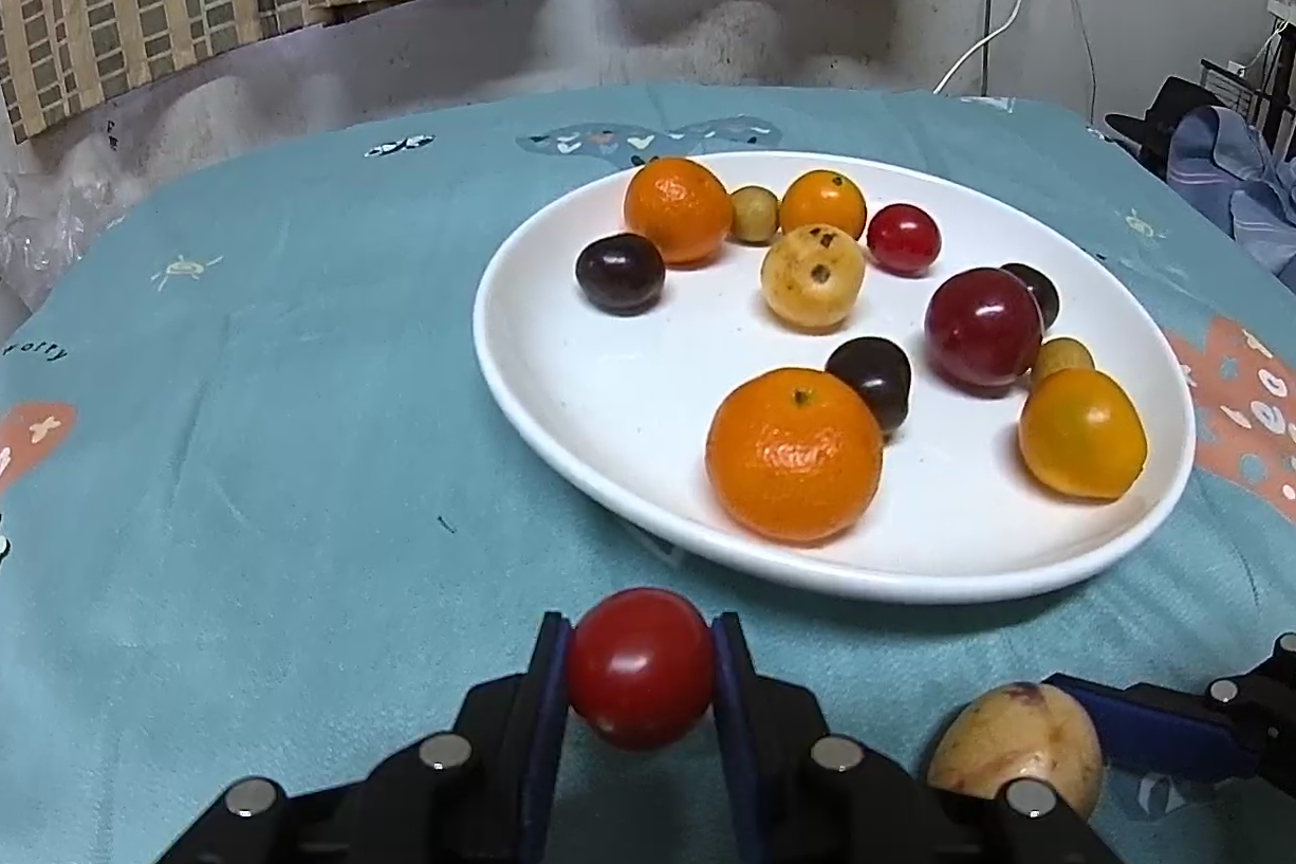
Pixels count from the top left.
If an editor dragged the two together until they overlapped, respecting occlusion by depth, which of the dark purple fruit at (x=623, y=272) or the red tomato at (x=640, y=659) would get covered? the dark purple fruit
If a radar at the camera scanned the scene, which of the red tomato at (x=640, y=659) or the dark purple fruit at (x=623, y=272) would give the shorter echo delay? the red tomato
